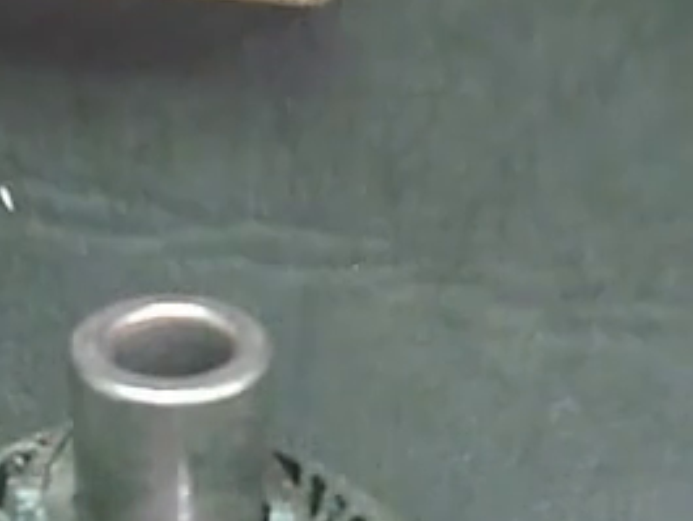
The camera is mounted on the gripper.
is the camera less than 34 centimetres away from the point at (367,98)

yes

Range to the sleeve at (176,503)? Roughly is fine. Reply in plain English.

About 11 centimetres from the camera.

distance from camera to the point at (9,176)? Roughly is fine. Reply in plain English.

I'd say 25 centimetres.

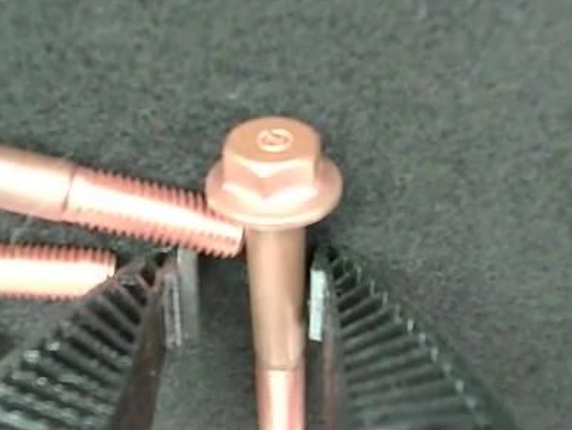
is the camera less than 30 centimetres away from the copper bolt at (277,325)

yes

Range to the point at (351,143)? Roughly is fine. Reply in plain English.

About 12 centimetres from the camera.

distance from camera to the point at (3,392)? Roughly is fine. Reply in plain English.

I'd say 9 centimetres.

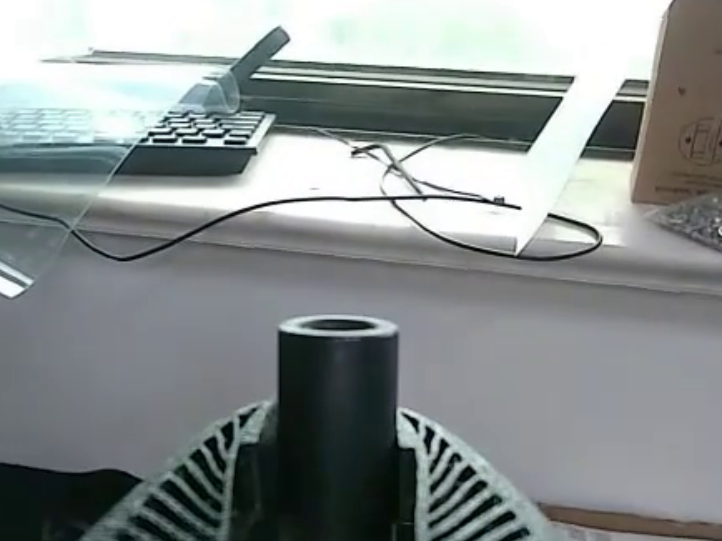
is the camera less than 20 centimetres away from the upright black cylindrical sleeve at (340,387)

yes

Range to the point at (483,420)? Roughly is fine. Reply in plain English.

About 54 centimetres from the camera.

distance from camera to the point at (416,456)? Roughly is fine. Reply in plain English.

I'd say 12 centimetres.

